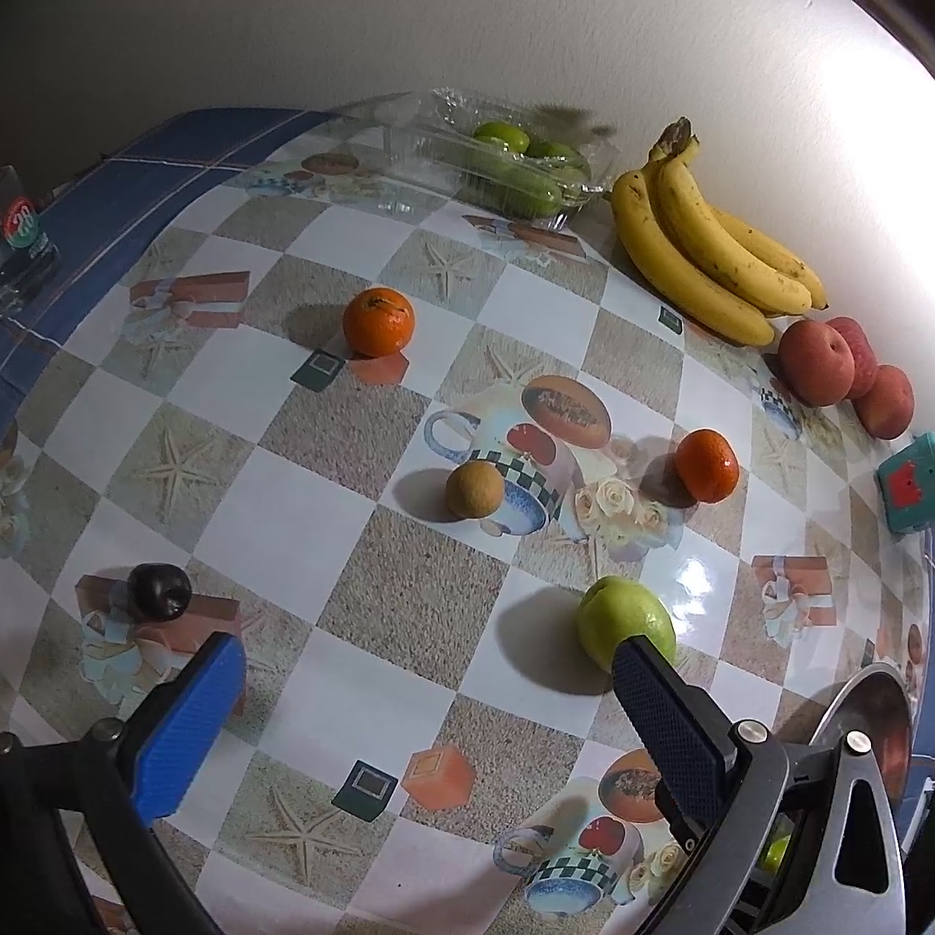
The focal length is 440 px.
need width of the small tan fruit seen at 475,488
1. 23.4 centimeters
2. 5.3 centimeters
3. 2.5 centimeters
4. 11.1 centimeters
3. 2.5 centimeters
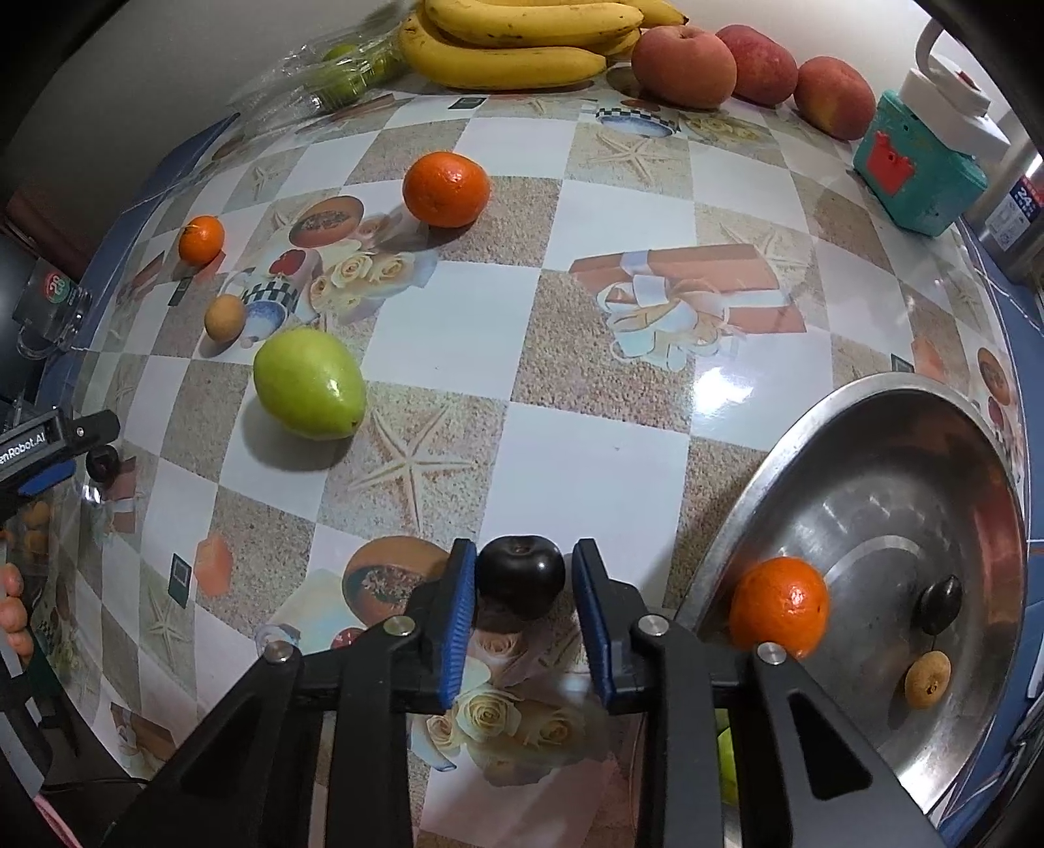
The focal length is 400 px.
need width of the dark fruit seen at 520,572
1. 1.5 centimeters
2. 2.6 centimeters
2. 2.6 centimeters
